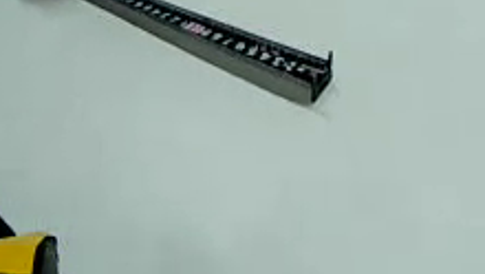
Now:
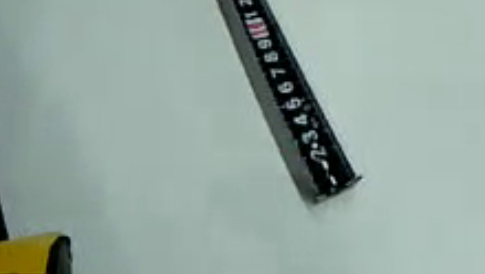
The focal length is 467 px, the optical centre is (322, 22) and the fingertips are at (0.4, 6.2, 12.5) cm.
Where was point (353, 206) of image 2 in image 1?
[341, 91]
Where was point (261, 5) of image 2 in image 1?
[187, 15]
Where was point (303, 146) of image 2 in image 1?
[278, 68]
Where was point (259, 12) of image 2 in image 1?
[188, 19]
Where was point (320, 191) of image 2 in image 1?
[310, 84]
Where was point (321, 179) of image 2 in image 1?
[308, 78]
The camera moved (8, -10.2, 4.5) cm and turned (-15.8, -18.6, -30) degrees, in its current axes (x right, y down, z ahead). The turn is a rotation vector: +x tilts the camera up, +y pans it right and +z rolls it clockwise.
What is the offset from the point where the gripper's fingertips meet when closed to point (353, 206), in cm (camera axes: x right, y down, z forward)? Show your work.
Same point in image 1: (341, 91)
Lens distortion: large, but it mostly cancels out here
With the camera's turn undone = (341, 91) rotated by (15.8, 18.6, 30) degrees = (488, 8)
Parallax in y = 8 - 206 = -198 px
Pixels from centre = 8 - 22 = -14 px
Depth = (focal length × move down - pixels from centre × move ahead) / parallax = (467 × (-10.2) - (-14) × 4.5) / (-198) = (-4763.4 - (-63)) / (-198) = -4700.4 / (-198) = 23.7 cm
Right of the camera ≈ 1.7 cm
Down from the camera ≈ 9.9 cm
Offset = (right, down, depth) - fingertips = (1.7, 9.9, 23.7) - (0.4, 6.2, 12.5) = (1.3, 3.7, 11.2) cm
If I closed now, would that point be between the fingertips? no
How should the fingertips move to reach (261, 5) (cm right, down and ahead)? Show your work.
Same point in image 1: (187, 15)
Lens distortion: small
With the camera's turn undone = (187, 15) rotated by (15.8, 18.6, 30) degrees = (389, -140)
Parallax in y = -140 - 5 = -145 px
Pixels from centre = -140 - 22 = -162 px
Depth = (focal length × move down - pixels from centre × move ahead) / parallax = (467 × (-10.2) - (-162) × 4.5) / (-145) = (-4763.4 - (-729)) / (-145) = -4034.4 / (-145) = 27.8 cm
Right of the camera = (x - centre x) × depth / focal length = (261 - 322) × 27.8 / 467 = -3.6 cm
Down from the camera = (y - centre y) × depth / focal length = (5 - 22) × 27.8 / 467 = -1.0 cm
Offset = (right, down, depth) - fingertips = (-3.6, -1.0, 27.8) - (0.4, 6.2, 12.5) = (-4.0, -7.2, 15.3) cm
If I closed now, would that point be between the fingertips? no
